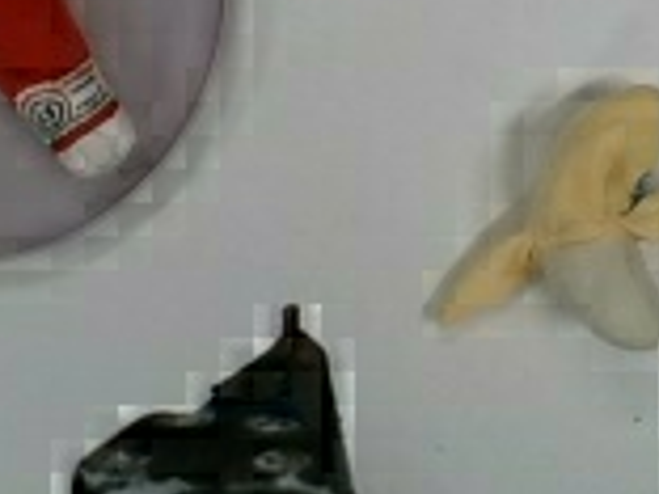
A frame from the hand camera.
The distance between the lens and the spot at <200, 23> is 529mm.
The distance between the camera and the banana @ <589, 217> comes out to 552mm.
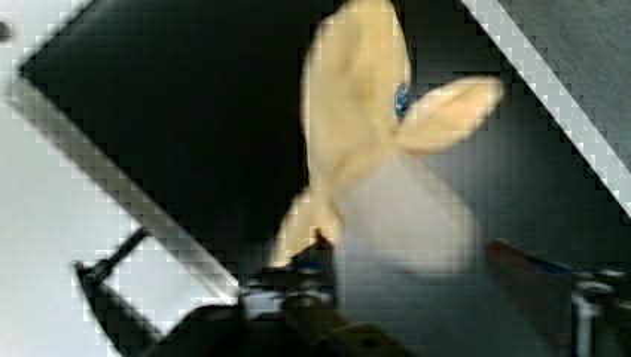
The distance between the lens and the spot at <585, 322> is 121mm.
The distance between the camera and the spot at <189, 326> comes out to 97mm.
